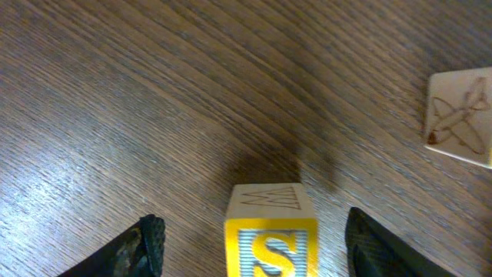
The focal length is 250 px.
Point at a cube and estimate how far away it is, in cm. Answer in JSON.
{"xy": [270, 225], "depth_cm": 8.1}
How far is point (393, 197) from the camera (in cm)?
11.1
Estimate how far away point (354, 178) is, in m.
0.111
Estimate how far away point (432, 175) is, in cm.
10.9
